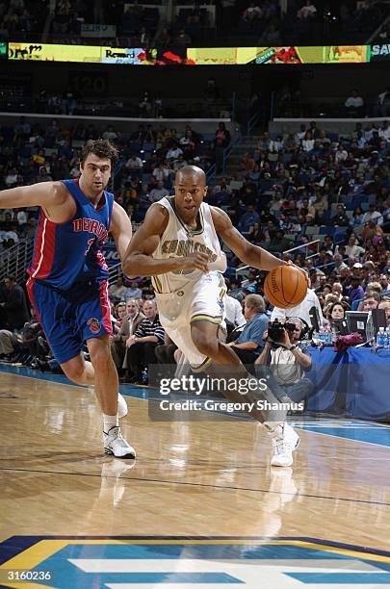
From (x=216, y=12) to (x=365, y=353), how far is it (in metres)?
21.3

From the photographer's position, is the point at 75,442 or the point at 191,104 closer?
the point at 75,442

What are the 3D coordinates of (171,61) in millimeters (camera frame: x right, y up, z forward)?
(-724, 7316, 26656)

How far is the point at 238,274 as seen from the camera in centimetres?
1714

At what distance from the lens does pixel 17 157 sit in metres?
24.7

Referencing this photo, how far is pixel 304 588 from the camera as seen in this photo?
113 inches

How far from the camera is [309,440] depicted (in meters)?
6.84

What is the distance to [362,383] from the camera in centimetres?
876

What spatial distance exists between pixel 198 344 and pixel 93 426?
2.29 meters

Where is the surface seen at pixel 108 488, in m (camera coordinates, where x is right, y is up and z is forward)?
(-0.46, -1.03, 4.53)

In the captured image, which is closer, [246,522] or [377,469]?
[246,522]

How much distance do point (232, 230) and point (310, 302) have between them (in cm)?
483

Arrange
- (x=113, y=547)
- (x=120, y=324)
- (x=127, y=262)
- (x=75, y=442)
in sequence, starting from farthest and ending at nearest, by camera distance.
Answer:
(x=120, y=324) → (x=75, y=442) → (x=127, y=262) → (x=113, y=547)

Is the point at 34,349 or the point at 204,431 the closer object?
the point at 204,431

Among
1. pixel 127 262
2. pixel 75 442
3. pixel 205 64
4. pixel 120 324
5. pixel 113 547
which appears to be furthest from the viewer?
pixel 205 64

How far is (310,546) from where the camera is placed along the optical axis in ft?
11.2

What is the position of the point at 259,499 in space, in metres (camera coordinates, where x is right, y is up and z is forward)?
(0.33, -1.05, 4.36)

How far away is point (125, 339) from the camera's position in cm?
1230

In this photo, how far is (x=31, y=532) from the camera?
11.6 ft

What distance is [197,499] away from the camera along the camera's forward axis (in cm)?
433

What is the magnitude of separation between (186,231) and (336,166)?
16.1 metres

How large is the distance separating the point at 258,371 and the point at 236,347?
660 millimetres

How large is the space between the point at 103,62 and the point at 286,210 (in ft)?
34.4
